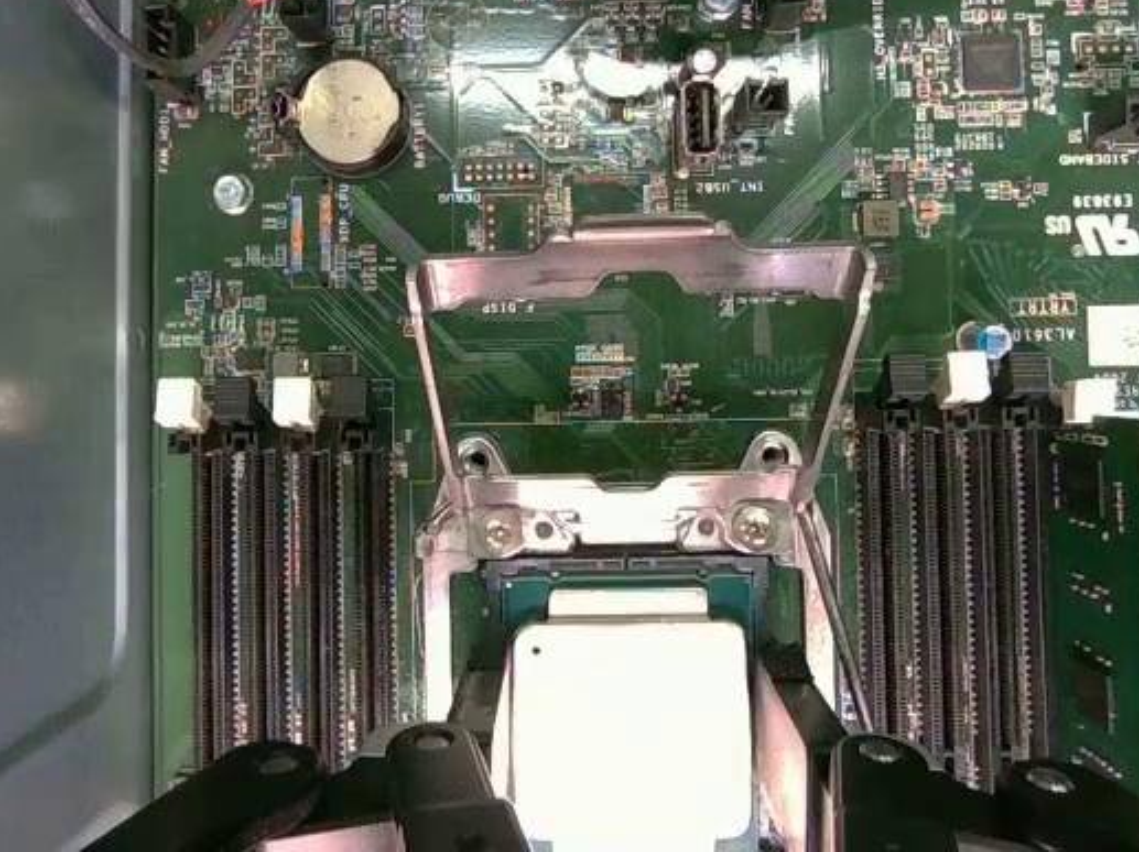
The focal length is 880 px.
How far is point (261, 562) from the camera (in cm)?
16.2
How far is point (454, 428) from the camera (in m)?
0.17
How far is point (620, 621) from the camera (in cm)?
15.3
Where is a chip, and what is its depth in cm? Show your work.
Location: (992, 69)
Opposite edges: (961, 62), (1021, 62)
Apparent size = 1021 - 961 = 60 px
True size: about 1.1 cm
Distance = focal length * true size / apparent size = 880 * 1.1 / 60 = 16.1 cm
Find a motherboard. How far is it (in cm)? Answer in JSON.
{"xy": [1027, 137], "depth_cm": 16.5}
